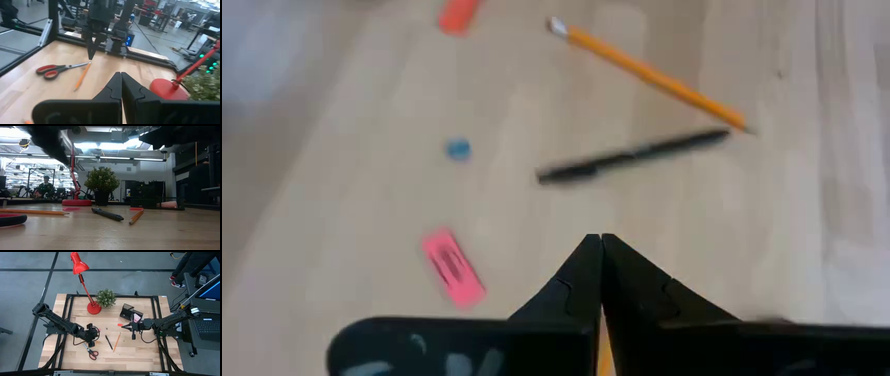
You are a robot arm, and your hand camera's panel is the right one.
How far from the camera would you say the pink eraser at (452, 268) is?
I'd estimate 8.4 inches.
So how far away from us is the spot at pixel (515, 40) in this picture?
Roughly 11.1 inches.
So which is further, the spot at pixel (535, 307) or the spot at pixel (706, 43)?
The spot at pixel (706, 43) is further.
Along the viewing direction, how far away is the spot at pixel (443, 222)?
Somewhere near 9.0 inches.
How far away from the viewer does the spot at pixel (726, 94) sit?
It's 10.5 inches away.
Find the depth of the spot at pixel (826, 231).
About 9.1 inches from the camera.
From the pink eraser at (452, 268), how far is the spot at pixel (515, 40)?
7.5 inches
